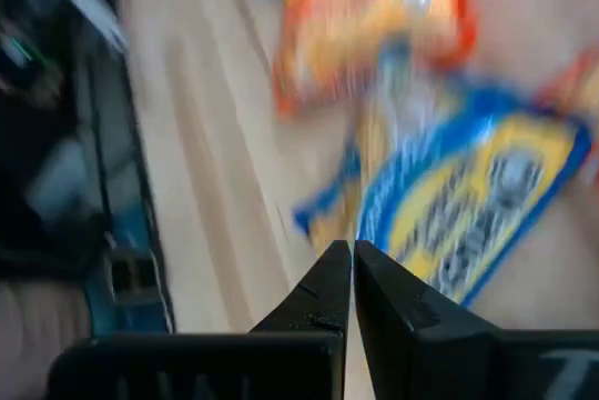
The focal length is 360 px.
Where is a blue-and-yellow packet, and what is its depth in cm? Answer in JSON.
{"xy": [464, 188], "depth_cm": 17.0}
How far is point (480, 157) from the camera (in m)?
0.17
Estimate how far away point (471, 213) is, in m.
0.17
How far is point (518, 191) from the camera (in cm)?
16.3
